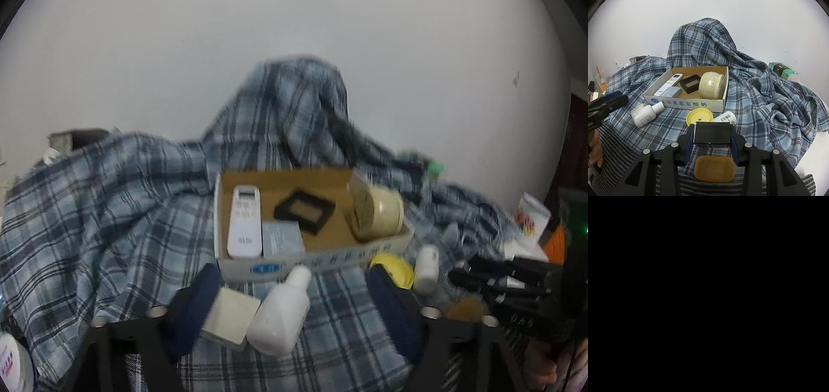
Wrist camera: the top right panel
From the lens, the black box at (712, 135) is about ten centimetres away.
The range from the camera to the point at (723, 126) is ten centimetres.
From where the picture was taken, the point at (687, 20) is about thirty-six centimetres away.
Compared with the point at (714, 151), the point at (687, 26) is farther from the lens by thirteen centimetres.
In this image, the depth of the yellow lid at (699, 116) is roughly twenty-one centimetres.
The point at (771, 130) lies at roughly fifteen centimetres from the camera.
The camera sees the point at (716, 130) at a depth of ten centimetres.
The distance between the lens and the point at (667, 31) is forty-one centimetres.
